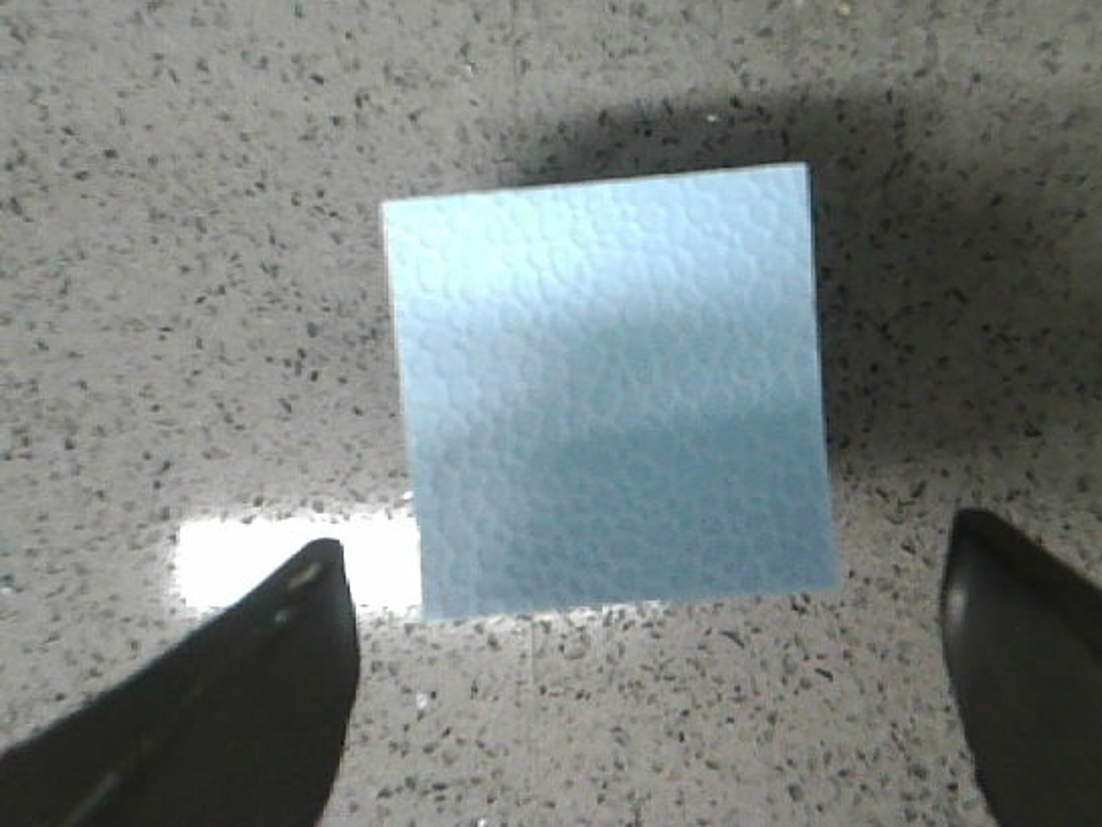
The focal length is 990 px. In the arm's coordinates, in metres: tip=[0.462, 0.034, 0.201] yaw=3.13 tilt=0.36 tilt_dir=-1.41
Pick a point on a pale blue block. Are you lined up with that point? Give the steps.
Pale blue block: at (611, 393)
Spot straight below the gripper: (676, 551)
Gap right in the image ≈ -0.008 m
Gap up in the image ≈ 0.023 m
Image right, in the arm's axes = (cos(yaw), sin(yaw)) = (cos(3.13), sin(3.13)) = (-1.000, 0.012)
Image up, in the arm's axes = (-sin(yaw), cos(yaw)) = (-0.012, -1.000)
Move = gap right * image right + gap up * image up = -0.008 * (-1.000, 0.012) + 0.023 * (-0.012, -1.000) = (0.008, -0.023) m
Target = tip + move = (0.462, 0.034) + (0.008, -0.023) = (0.470, 0.011) m
Distance to move = sqrt(0.008^2 + (-0.023)^2) = 0.024 m
Lined up (within 0.02 m)? 0.024 >= 0.02, so no
